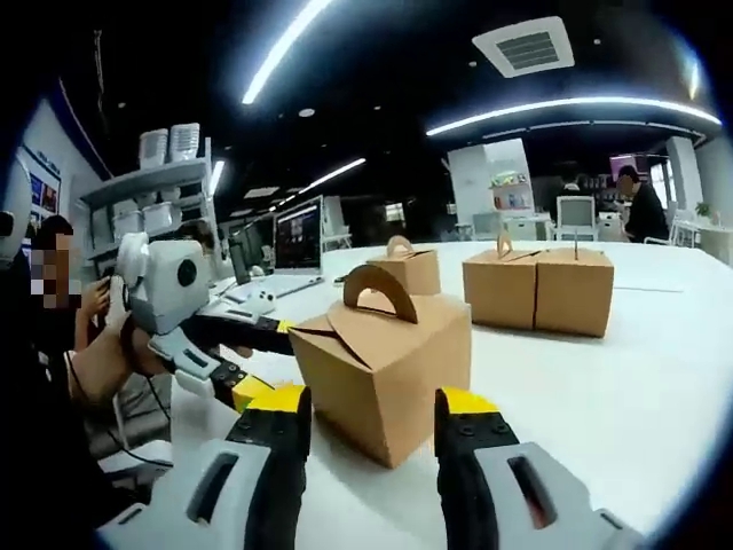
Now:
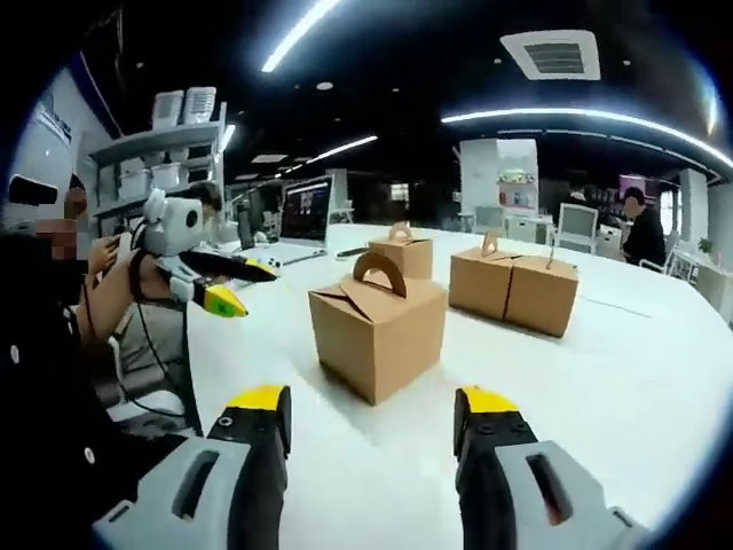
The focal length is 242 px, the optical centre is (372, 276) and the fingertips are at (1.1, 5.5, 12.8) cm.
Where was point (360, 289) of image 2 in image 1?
[353, 318]
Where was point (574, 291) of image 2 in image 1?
[611, 280]
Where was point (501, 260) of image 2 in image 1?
[520, 259]
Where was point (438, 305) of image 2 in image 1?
[460, 325]
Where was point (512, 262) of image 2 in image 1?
[534, 259]
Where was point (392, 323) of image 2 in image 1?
[404, 361]
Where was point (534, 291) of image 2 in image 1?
[565, 288]
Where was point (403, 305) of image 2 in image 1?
[417, 333]
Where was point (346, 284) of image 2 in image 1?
[334, 314]
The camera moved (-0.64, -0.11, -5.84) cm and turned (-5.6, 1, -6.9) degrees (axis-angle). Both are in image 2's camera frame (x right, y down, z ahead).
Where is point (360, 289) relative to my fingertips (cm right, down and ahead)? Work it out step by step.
In image 1: (353, 318)
Lens distortion: small
Without the rotation = (353, 318) rotated by (5.6, -1, 6.9) degrees = (346, 291)
Shift in x = 346 − 360 = -14 px
Pixels from centre = 346 − 372 = -26 px
Depth = (focal length × move right − pixels from centre × move ahead) / shift = (242 × (-0.64) − (-26) × (-5.84)) / (-14) = (-154.88 − 151.84) / (-14) = -306.72 / (-14) = 21.9 cm
Right of the camera = (x − centre x) × depth / focal length = (360 − 372) × 21.9 / 242 = -1.1 cm
Down from the camera = (y − centre y) × depth / focal length = (289 − 276) × 21.9 / 242 = 1.2 cm
Offset = (right, down, depth) − fingertips = (-1.1, 1.2, 21.9) − (1.1, 5.5, 12.8) = (-2.2, -4.3, 9.1) cm
Would the fingertips close on that exact spot? no
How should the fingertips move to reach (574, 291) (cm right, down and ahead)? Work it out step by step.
In image 1: (611, 280)
Lens distortion: too large to triangulate
Depth by eye ≈ 22.1 cm
Right of the camera ≈ 24.9 cm
Down from the camera ≈ 1.8 cm
Offset = (right, down, depth) − fingertips = (24.9, 1.8, 22.1) − (1.1, 5.5, 12.8) = (23.8, -3.7, 9.3) cm
Would the fingertips close on that exact spot? no
